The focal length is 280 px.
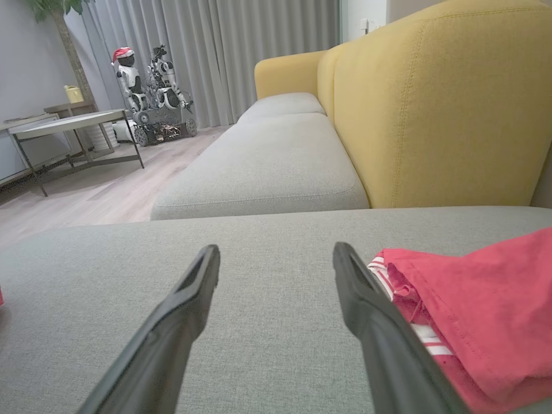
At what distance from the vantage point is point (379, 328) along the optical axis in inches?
2.81

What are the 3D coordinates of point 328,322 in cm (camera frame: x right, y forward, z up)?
(5.0, 26.6, -11.2)

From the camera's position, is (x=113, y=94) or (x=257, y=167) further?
(x=113, y=94)

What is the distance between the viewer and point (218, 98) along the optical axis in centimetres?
379.0

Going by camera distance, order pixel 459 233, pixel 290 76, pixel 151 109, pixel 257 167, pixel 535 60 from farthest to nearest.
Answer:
pixel 151 109
pixel 290 76
pixel 257 167
pixel 535 60
pixel 459 233

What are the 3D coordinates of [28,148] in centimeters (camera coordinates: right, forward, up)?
(-196.3, 220.4, 47.0)

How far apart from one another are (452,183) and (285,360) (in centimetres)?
50.9

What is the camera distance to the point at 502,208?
0.470 metres

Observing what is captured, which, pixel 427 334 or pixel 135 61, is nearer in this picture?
pixel 427 334

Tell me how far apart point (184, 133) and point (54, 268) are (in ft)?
10.548

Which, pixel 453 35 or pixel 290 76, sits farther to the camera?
pixel 290 76

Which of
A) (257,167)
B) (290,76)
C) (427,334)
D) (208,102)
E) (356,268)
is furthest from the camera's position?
(208,102)

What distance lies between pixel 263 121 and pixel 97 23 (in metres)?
3.486

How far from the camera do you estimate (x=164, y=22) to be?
347.0 cm

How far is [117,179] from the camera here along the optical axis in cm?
219.8

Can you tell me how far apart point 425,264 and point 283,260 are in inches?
6.44

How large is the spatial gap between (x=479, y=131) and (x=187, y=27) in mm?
3828

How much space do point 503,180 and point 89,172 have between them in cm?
289.5

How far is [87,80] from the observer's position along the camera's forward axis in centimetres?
328.7

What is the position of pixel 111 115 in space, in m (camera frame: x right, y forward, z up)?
(-1.236, 2.146, 0.683)

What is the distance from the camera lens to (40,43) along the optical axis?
2.816 meters

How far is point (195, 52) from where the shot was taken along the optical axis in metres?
3.575

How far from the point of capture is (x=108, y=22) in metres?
3.510
